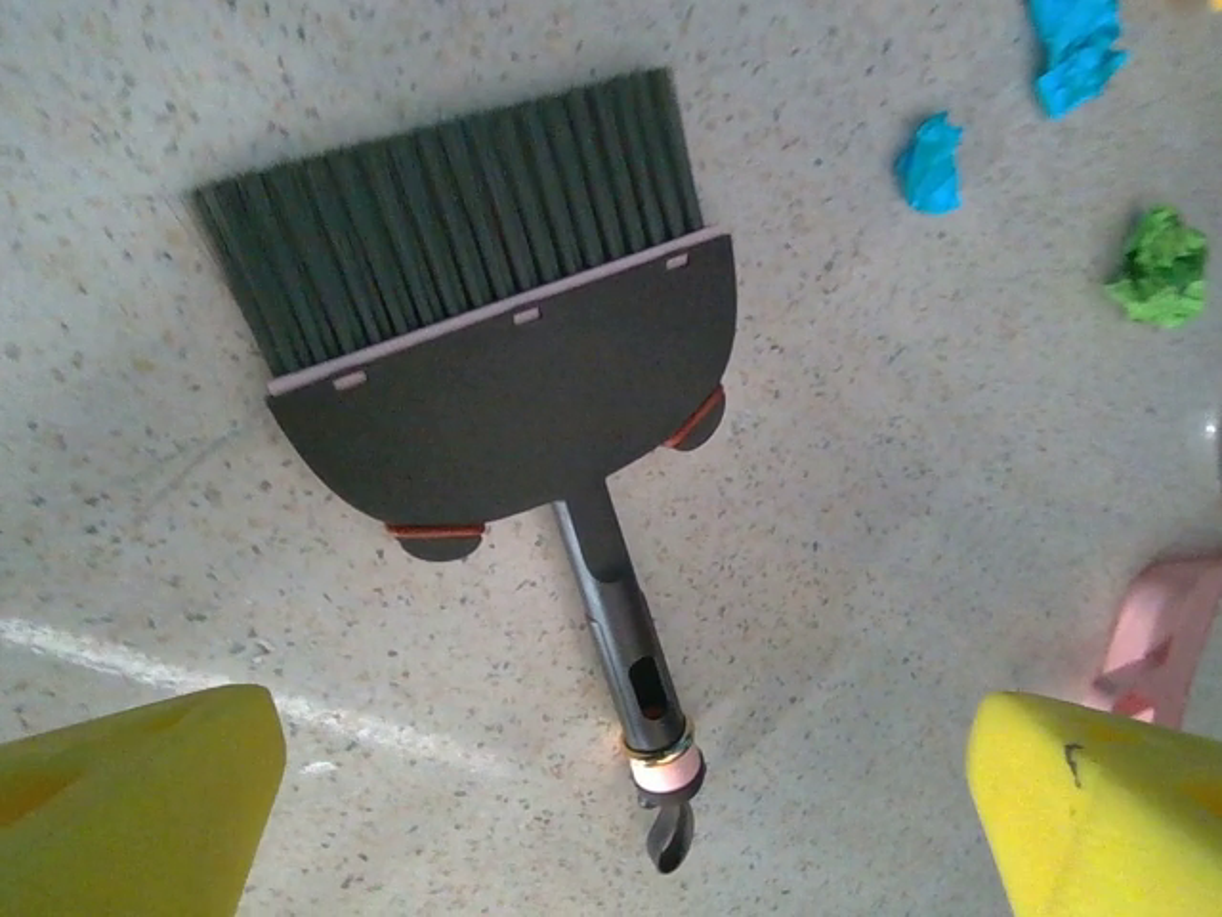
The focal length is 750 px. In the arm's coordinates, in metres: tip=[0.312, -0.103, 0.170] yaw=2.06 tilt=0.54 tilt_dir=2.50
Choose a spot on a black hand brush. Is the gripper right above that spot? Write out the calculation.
Black hand brush: at (485, 297)
Where the gripper would land: (389, 468)
Error right in the image ≈ 0.033 m
Error up in the image ≈ 0.048 m
Image right, in the arm's axes = (cos(yaw), sin(yaw)) = (cos(2.06), sin(2.06)) = (-0.470, 0.883)
Image up, in the arm's axes = (-sin(yaw), cos(yaw)) = (-0.883, -0.470)
Move = error right × image right + error up × image up = 0.033 × (-0.470, 0.883) + 0.048 × (-0.883, -0.470) = (-0.058, 0.007) m
Target = tip + move = (0.312, -0.103) + (-0.058, 0.007) = (0.254, -0.096) m
Distance to move = √((-0.058)² + 0.007²) = 0.058 m
Lined up (within 0.02 m)? 0.058 ≥ 0.02, so no
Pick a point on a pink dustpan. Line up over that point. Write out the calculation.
Pink dustpan: at (1142, 682)
Where the gripper would land: (389, 468)
Error right in the image ≈ 0.396 m
Error up in the image ≈ -0.169 m
Image right, in the arm's axes = (cos(yaw), sin(yaw)) = (cos(2.06), sin(2.06)) = (-0.470, 0.883)
Image up, in the arm's axes = (-sin(yaw), cos(yaw)) = (-0.883, -0.470)
Move = error right × image right + error up × image up = 0.396 × (-0.470, 0.883) + (-0.169) × (-0.883, -0.470) = (-0.037, 0.429) m
Target = tip + move = (0.312, -0.103) + (-0.037, 0.429) = (0.275, 0.326) m
Distance to move = √((-0.037)² + 0.429²) = 0.431 m
Lined up already (within 0.02 m)? 0.431 ≥ 0.02, so no
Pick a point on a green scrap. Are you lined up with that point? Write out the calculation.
Green scrap: at (1159, 287)
Where the gripper would land: (389, 468)
Error right in the image ≈ 0.351 m
Error up in the image ≈ 0.047 m
Image right, in the arm's axes = (cos(yaw), sin(yaw)) = (cos(2.06), sin(2.06)) = (-0.470, 0.883)
Image up, in the arm's axes = (-sin(yaw), cos(yaw)) = (-0.883, -0.470)
Move = error right × image right + error up × image up = 0.351 × (-0.470, 0.883) + 0.047 × (-0.883, -0.470) = (-0.206, 0.288) m
Target = tip + move = (0.312, -0.103) + (-0.206, 0.288) = (0.106, 0.185) m
Distance to move = √((-0.206)² + 0.288²) = 0.354 m
Lined up (within 0.02 m)? 0.354 ≥ 0.02, so no
